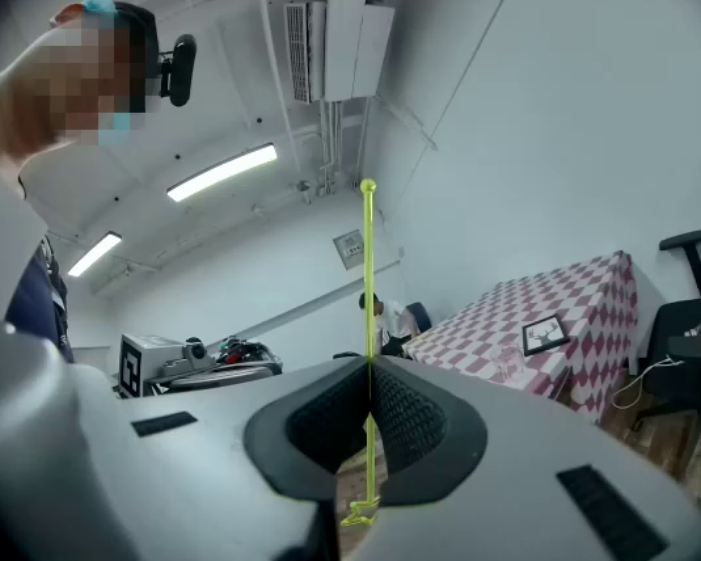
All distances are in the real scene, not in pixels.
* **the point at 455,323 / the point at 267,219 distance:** 3.2 meters
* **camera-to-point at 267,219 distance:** 3.2 meters
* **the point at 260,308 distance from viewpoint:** 3.0 meters
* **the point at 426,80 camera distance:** 1.0 meters
